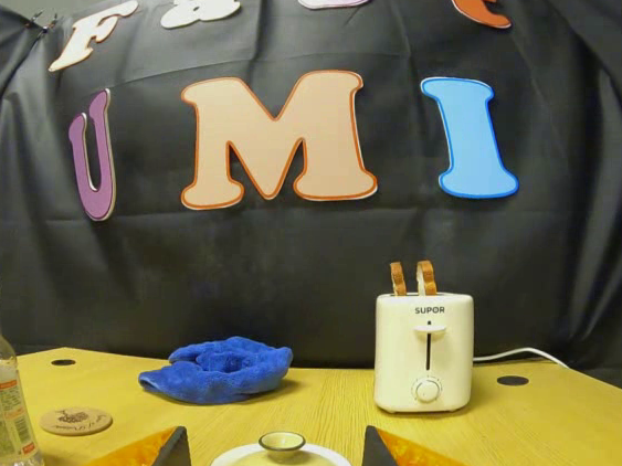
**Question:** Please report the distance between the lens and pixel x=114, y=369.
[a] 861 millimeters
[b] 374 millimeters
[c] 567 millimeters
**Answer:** [c]

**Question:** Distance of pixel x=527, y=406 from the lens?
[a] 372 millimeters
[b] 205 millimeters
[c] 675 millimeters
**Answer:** [a]

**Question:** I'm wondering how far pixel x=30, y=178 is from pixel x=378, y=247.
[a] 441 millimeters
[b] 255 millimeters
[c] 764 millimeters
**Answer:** [c]

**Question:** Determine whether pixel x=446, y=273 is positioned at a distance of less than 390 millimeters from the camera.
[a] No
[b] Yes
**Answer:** [a]

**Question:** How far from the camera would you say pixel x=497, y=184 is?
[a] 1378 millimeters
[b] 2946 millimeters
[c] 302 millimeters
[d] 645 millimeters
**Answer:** [d]

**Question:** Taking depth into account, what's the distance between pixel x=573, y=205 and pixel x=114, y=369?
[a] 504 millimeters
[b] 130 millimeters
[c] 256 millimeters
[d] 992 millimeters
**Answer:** [d]

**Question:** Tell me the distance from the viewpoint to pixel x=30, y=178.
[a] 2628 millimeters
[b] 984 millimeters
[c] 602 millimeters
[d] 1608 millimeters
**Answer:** [c]

